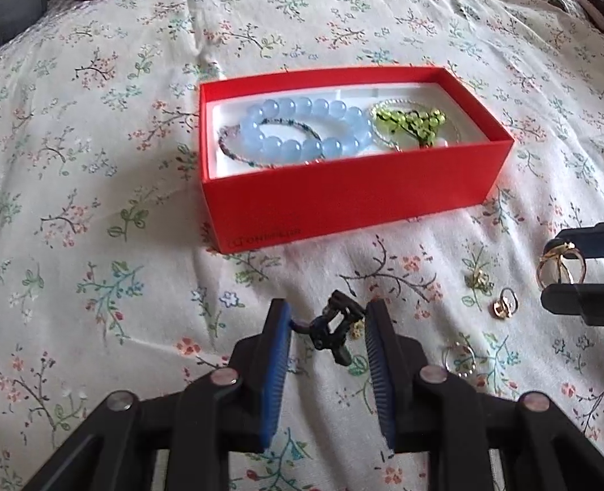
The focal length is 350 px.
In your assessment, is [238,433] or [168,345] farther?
[168,345]

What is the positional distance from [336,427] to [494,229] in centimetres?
15.5

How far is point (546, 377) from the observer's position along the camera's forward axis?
0.151 meters

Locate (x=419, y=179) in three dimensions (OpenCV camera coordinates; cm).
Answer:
(6.4, -3.6, 18.0)

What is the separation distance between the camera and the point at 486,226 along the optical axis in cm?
20.5

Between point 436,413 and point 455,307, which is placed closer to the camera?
point 436,413

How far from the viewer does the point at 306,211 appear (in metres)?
0.180

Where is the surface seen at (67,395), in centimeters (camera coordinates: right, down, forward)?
(-12.5, 8.1, 14.1)

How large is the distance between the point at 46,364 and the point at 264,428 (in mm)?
159

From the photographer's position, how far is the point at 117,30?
30.1 centimetres

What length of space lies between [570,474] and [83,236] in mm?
248

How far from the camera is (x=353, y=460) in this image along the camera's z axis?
0.443 ft

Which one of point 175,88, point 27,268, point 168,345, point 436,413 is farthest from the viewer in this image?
point 175,88

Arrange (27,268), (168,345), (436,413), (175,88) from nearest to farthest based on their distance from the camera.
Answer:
(436,413) → (168,345) → (27,268) → (175,88)

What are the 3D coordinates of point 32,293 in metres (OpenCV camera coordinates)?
(-0.174, 0.034, 0.173)

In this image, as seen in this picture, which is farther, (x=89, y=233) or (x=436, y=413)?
(x=89, y=233)

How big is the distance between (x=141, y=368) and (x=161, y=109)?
0.656 ft

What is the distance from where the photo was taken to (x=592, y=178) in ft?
0.744

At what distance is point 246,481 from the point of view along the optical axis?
0.128 m

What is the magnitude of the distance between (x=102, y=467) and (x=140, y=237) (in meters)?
0.159

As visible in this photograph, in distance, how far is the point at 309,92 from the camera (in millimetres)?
212

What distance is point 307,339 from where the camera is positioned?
168mm

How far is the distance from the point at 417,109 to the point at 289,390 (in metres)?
0.191
